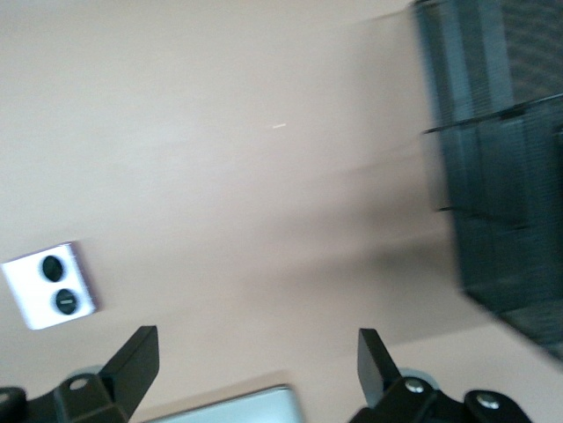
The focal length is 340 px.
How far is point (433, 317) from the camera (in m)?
0.401
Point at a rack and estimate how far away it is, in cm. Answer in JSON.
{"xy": [501, 176], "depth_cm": 27.0}
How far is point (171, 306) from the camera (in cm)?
39.9
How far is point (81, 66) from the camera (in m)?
0.366
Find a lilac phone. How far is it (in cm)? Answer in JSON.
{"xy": [49, 285], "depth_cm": 39.3}
